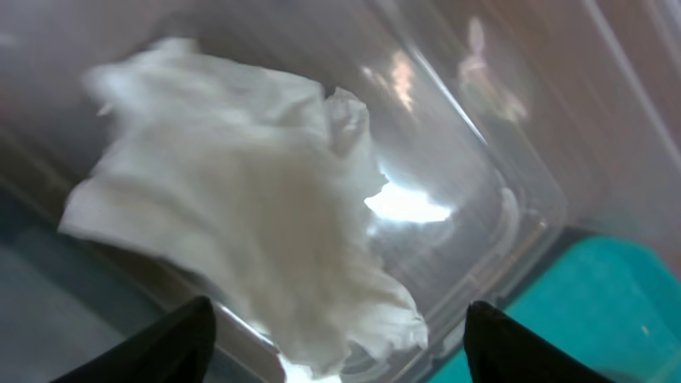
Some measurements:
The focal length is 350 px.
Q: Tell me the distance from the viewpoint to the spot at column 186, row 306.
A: The depth is 83 mm.
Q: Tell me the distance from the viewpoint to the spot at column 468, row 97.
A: The depth is 181 mm.
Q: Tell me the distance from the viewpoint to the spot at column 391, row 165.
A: The depth is 182 mm.
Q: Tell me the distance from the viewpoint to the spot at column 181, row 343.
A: The depth is 76 mm.
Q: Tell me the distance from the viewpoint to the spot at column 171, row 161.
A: The depth is 146 mm.
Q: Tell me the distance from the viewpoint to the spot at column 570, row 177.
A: The depth is 206 mm.
